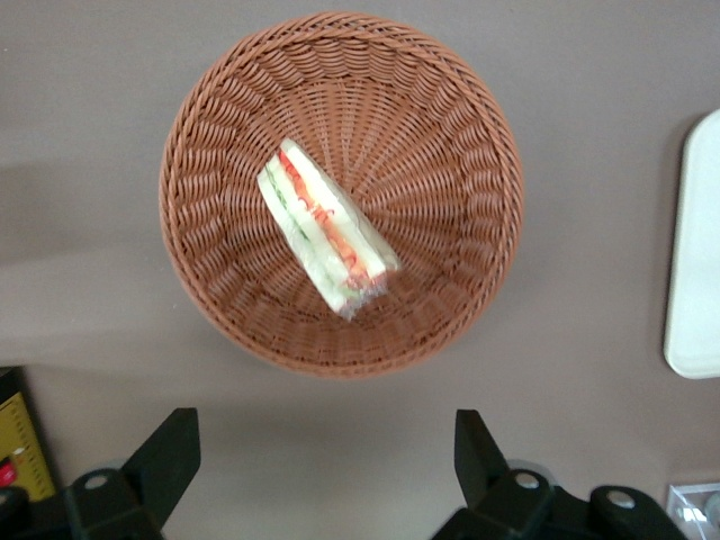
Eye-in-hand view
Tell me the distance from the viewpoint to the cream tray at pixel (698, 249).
I'd estimate 42.1 centimetres.
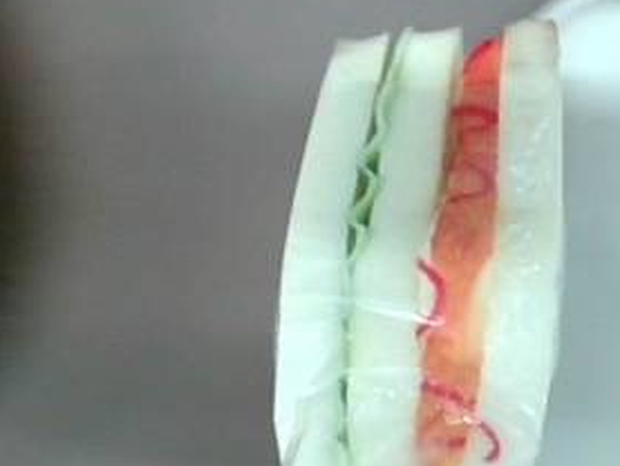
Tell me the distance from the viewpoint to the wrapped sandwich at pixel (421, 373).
I'd estimate 13.2 centimetres.
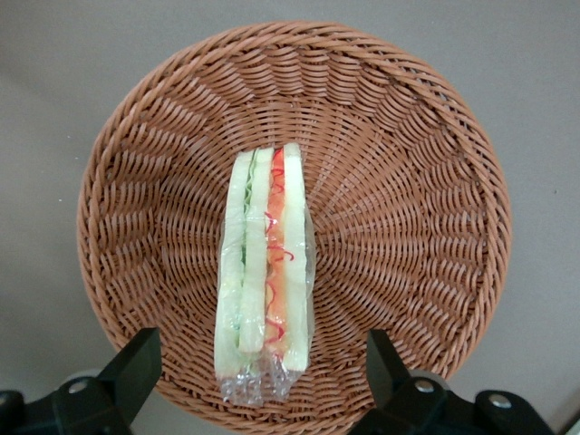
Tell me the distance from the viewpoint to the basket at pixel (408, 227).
I'd estimate 27.2 centimetres.
